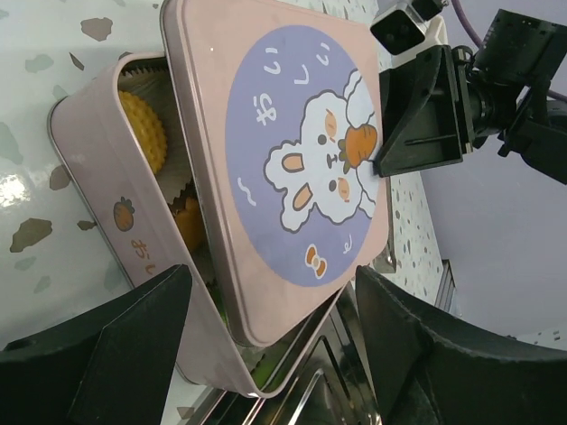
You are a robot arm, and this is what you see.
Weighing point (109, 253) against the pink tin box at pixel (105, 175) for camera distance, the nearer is the pink tin box at pixel (105, 175).
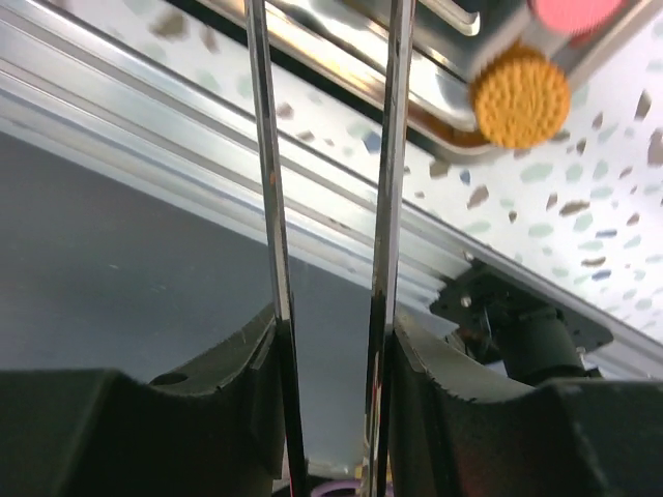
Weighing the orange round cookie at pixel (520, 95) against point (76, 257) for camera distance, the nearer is the orange round cookie at pixel (520, 95).
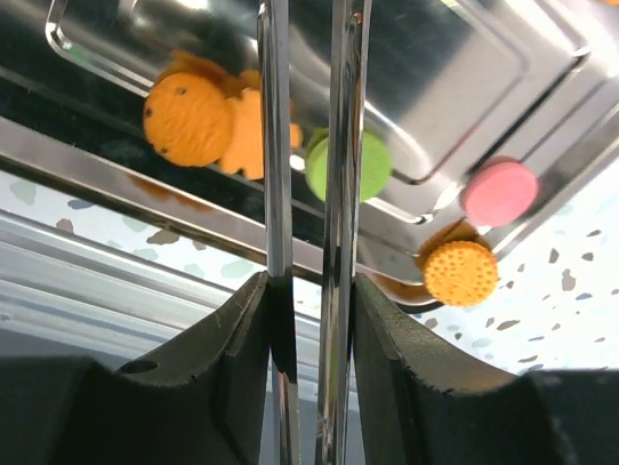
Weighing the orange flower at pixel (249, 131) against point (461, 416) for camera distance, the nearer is point (461, 416).
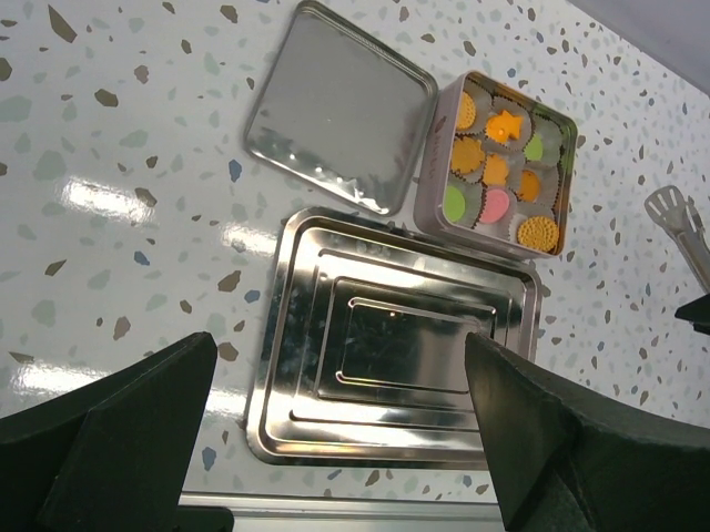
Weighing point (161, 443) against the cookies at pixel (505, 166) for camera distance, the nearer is point (161, 443).
